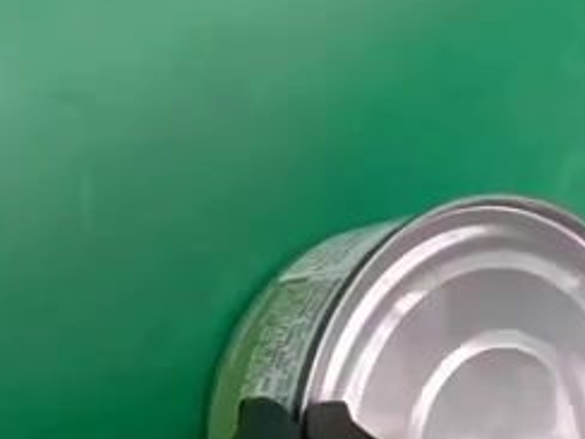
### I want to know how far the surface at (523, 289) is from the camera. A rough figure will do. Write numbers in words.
fifteen centimetres

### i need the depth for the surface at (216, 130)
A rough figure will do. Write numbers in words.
thirteen centimetres

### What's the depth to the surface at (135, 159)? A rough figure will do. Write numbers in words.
twelve centimetres

